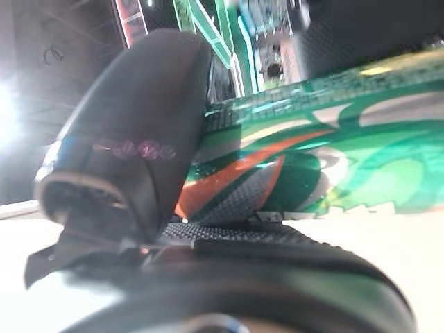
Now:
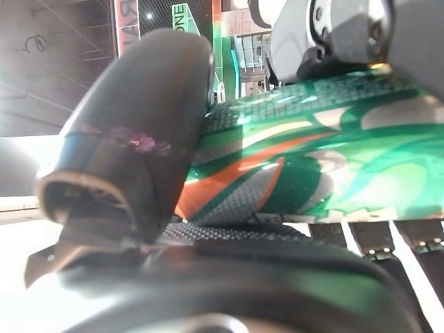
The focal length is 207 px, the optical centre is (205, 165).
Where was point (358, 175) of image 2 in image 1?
moved
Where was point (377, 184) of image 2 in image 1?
moved
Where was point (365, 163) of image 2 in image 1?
moved
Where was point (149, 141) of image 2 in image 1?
moved
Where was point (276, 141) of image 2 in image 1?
moved
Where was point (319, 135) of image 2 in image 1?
moved
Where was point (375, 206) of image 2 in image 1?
moved
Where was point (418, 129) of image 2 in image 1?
moved
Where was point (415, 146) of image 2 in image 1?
moved
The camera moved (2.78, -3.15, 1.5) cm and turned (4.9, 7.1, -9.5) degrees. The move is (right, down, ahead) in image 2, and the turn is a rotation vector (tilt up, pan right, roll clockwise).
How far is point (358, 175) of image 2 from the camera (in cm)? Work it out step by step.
In image 1: it moved, so can't triangulate
Depth ~ 6.0 cm
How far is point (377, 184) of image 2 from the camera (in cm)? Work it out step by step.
In image 1: it moved, so can't triangulate
Depth ~ 6.1 cm
